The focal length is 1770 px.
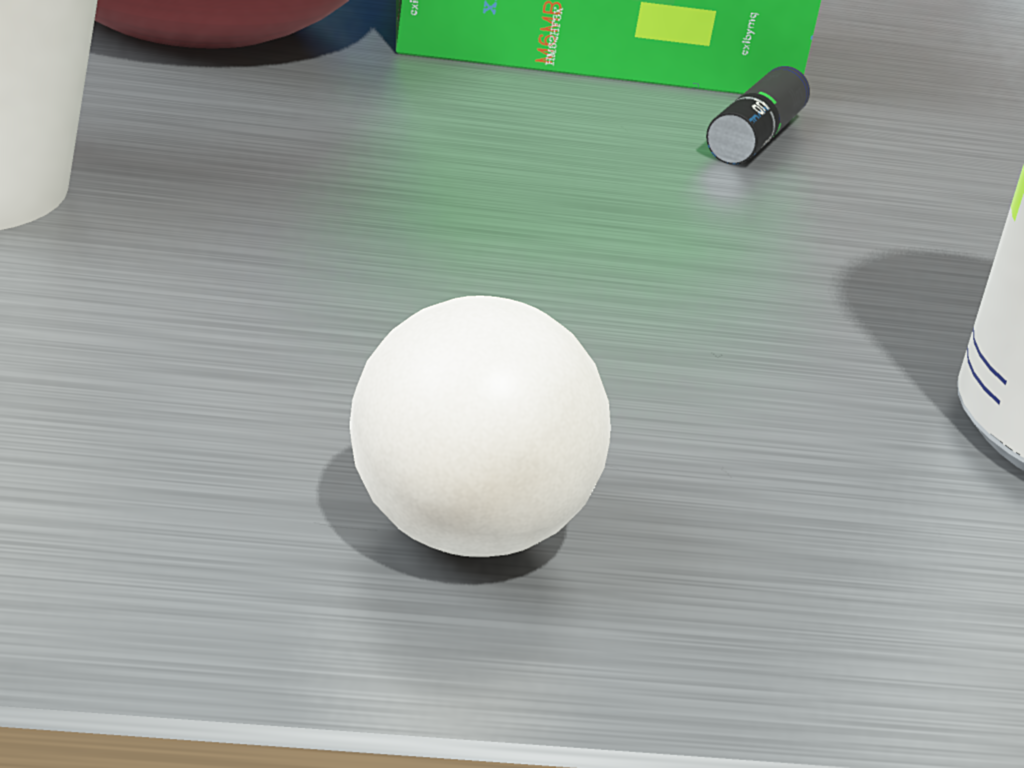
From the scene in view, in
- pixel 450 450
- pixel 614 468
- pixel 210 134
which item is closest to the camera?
pixel 450 450

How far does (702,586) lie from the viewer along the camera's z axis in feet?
0.980

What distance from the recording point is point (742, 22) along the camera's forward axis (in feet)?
1.668

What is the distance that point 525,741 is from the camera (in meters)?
0.258

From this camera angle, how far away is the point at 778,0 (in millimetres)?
506

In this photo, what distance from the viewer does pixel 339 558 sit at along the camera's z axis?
291mm

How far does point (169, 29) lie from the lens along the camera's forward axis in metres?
0.470

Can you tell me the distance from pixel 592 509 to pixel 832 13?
34.2 cm

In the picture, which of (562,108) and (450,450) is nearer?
(450,450)

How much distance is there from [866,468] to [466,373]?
0.104 m

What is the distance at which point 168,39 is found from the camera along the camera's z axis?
0.479m

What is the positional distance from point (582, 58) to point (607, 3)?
0.058 ft

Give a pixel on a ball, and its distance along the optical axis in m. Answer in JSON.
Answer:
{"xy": [480, 426], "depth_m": 0.271}

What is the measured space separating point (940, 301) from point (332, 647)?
0.657 feet

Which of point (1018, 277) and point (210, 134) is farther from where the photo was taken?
point (210, 134)

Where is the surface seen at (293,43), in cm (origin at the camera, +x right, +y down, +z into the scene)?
(-6.2, -9.7, 50.3)

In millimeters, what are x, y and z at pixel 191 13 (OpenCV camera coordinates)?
(-84, -97, 461)

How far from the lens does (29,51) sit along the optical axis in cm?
35.6
